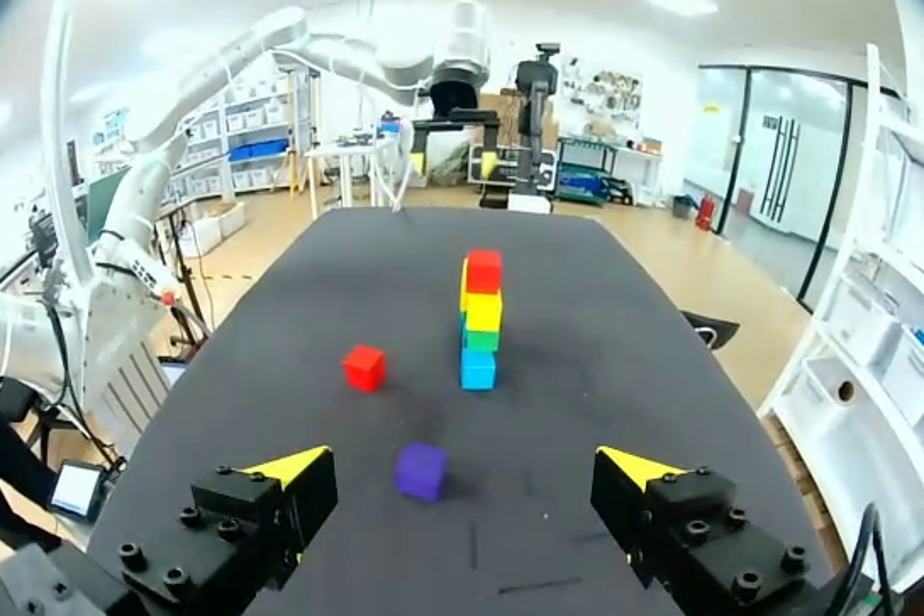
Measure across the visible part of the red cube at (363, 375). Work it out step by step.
Physical size ≈ 4.3 cm
Opposite edges: (363, 347), (363, 391)
Size in the image = 391 - 347 = 44 px
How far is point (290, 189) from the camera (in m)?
3.976
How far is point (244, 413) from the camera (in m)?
0.291
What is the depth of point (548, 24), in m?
3.173
